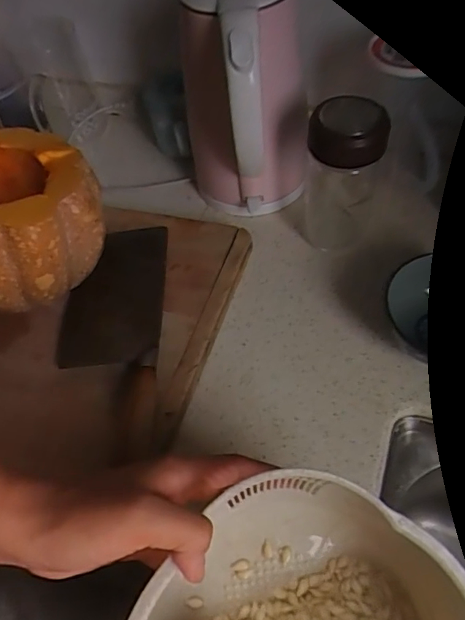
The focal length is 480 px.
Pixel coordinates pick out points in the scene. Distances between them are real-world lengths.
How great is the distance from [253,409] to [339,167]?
253 millimetres

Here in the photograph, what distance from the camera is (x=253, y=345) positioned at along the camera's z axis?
1.693ft

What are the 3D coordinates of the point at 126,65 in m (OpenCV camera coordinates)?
(-0.166, -0.382, 0.759)

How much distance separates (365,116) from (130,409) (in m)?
0.35

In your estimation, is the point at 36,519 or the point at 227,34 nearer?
the point at 36,519

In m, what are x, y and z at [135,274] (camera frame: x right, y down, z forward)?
(-0.112, -0.041, 0.560)

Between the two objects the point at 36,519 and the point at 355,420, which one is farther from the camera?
the point at 355,420

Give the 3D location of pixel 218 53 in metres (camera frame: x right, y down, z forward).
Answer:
(-0.014, -0.261, 0.493)

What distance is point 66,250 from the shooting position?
440 mm

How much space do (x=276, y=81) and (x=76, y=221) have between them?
27.6cm

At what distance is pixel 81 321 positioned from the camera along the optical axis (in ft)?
1.75

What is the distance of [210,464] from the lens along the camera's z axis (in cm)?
30.3

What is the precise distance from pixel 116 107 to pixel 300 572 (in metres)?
0.65

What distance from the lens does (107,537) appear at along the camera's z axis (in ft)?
0.80

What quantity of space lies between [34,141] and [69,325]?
19.6 cm

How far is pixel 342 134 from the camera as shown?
0.46 m

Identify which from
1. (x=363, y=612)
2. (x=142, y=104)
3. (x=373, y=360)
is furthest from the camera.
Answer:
(x=142, y=104)

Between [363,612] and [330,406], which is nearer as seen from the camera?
[363,612]

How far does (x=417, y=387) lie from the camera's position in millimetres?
478

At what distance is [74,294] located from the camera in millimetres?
552

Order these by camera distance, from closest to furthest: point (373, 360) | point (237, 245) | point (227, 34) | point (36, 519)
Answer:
point (36, 519), point (227, 34), point (373, 360), point (237, 245)

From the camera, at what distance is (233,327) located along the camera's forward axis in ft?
1.77

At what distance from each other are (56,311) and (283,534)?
33.5 cm
